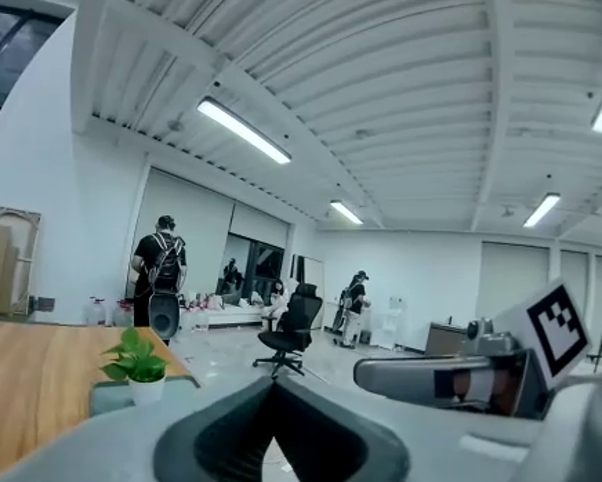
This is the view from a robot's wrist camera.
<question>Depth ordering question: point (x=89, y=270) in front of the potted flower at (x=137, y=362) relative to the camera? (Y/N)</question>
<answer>N</answer>
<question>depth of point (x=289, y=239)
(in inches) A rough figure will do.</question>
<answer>214 in</answer>
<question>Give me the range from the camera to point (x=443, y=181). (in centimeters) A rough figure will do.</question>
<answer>282 cm</answer>
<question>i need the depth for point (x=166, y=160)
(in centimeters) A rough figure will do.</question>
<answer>286 cm</answer>
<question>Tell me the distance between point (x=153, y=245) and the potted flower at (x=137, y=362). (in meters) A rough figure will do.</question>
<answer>1.74 m</answer>
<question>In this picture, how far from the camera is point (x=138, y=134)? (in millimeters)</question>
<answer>2450 mm</answer>
